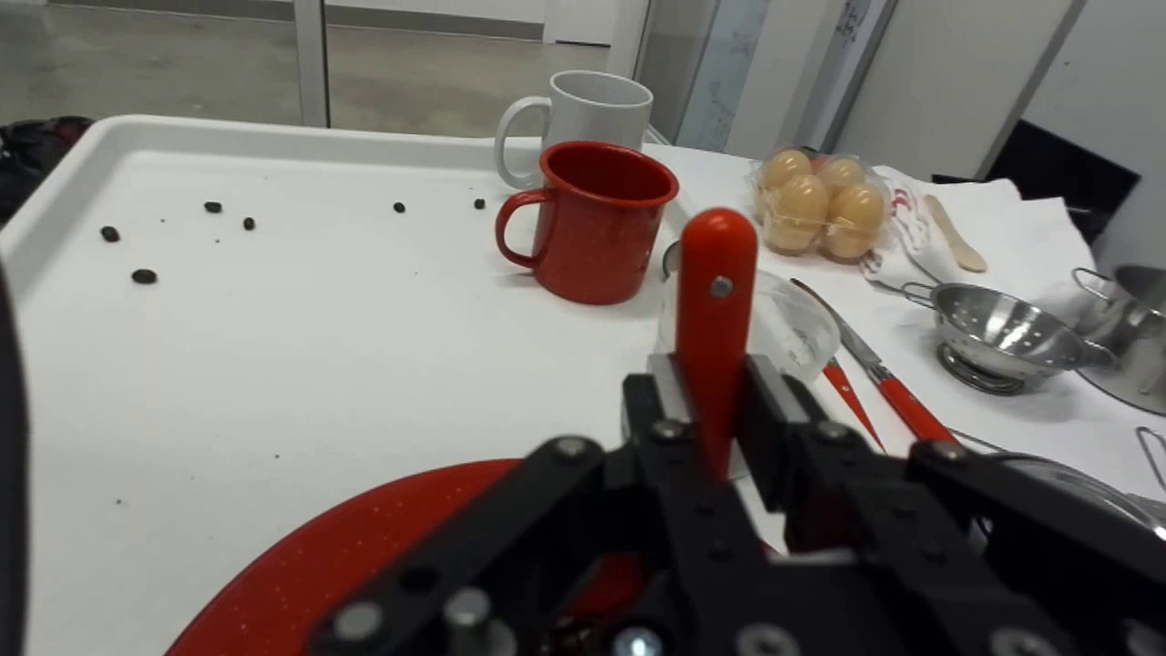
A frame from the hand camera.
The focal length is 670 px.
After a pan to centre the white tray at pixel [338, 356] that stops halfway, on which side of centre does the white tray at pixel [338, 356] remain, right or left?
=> Left
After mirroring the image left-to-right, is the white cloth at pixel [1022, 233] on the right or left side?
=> Left
